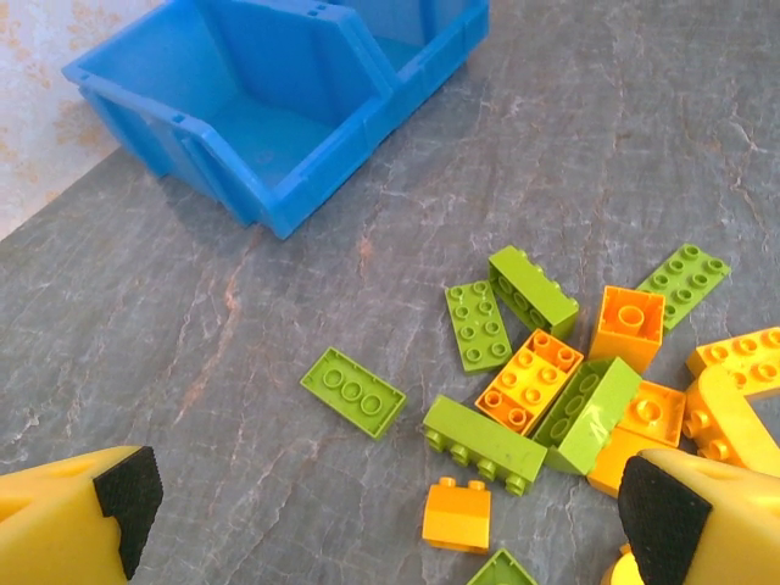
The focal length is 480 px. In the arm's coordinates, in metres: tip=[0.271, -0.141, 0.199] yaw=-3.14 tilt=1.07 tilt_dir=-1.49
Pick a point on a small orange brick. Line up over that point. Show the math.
Small orange brick: at (457, 514)
Where the gripper would land: (450, 569)
Error right in the image ≈ 0.007 m
Error up in the image ≈ 0.020 m
Image right, in the arm's axes = (cos(yaw), sin(yaw)) = (cos(-3.14), sin(-3.14)) = (-1.000, -0.002)
Image up, in the arm's axes = (-sin(yaw), cos(yaw)) = (0.002, -1.000)
Move = error right × image right + error up × image up = 0.007 × (-1.000, -0.002) + 0.020 × (0.002, -1.000) = (-0.007, -0.020) m
Goal = tip + move = (0.271, -0.141) + (-0.007, -0.020) = (0.264, -0.161) m
Distance to move = √((-0.007)² + (-0.020)²) = 0.021 m
Lined up already (within 0.02 m)? 0.021 ≥ 0.02, so no
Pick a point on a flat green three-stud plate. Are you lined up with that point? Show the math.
Flat green three-stud plate: at (351, 391)
Where the gripper would land: (450, 569)
Error right in the image ≈ -0.055 m
Error up in the image ≈ 0.099 m
Image right, in the arm's axes = (cos(yaw), sin(yaw)) = (cos(-3.14), sin(-3.14)) = (-1.000, -0.002)
Image up, in the arm's axes = (-sin(yaw), cos(yaw)) = (0.002, -1.000)
Move = error right × image right + error up × image up = -0.055 × (-1.000, -0.002) + 0.099 × (0.002, -1.000) = (0.055, -0.099) m
Goal = tip + move = (0.271, -0.141) + (0.055, -0.099) = (0.326, -0.240) m
Distance to move = √(0.055² + (-0.099)²) = 0.113 m
Lined up (within 0.02 m)? 0.113 ≥ 0.02, so no
